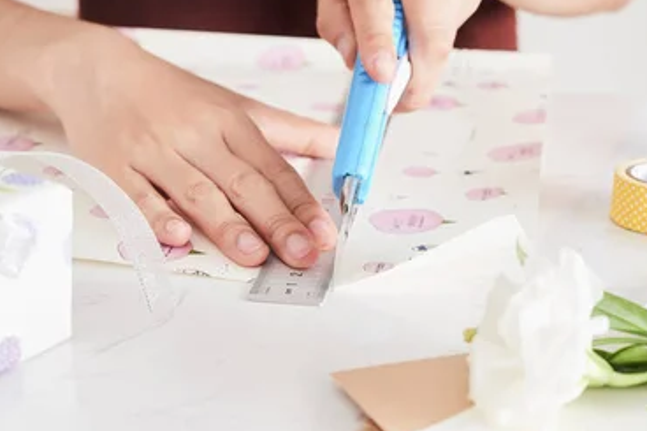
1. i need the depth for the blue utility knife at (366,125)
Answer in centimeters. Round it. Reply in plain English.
The distance from the camera to the blue utility knife at (366,125) is 90 centimeters.
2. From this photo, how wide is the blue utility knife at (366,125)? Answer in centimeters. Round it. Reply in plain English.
The blue utility knife at (366,125) has a width of 2 centimeters.
